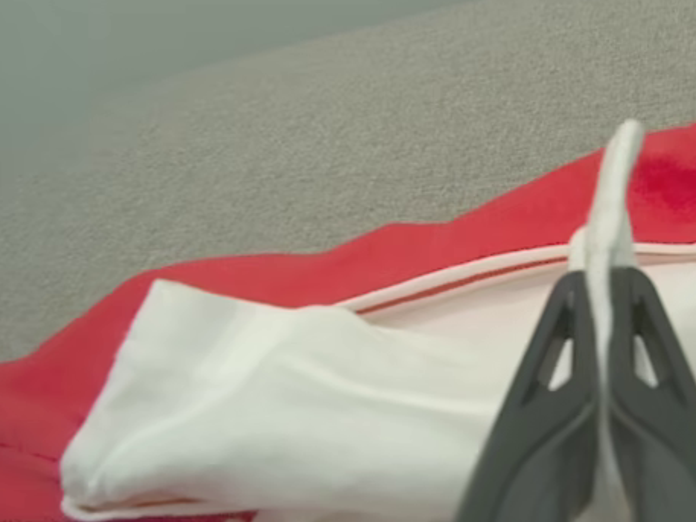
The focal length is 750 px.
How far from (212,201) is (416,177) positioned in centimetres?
9.6

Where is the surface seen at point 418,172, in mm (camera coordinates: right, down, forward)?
(25, -32, 275)

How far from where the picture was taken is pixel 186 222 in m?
0.330

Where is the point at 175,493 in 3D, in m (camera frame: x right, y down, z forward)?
(-0.030, 0.043, 0.153)

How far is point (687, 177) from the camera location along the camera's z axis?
157 millimetres

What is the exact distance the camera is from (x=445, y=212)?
0.818 ft

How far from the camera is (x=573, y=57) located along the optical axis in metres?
0.283

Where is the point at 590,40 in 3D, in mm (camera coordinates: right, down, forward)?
(95, -89, 287)

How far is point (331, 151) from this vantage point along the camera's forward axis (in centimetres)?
31.5

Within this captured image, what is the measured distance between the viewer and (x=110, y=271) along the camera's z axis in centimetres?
33.1

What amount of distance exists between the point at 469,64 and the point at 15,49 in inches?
31.24

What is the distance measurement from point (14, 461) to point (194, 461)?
0.109 metres

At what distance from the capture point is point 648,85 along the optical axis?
0.807 feet

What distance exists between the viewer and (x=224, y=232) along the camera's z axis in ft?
1.016

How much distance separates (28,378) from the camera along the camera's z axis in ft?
0.828

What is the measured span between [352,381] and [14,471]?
0.130 metres

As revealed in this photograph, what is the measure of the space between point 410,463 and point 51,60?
93.7cm

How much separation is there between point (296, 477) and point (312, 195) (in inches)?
6.64
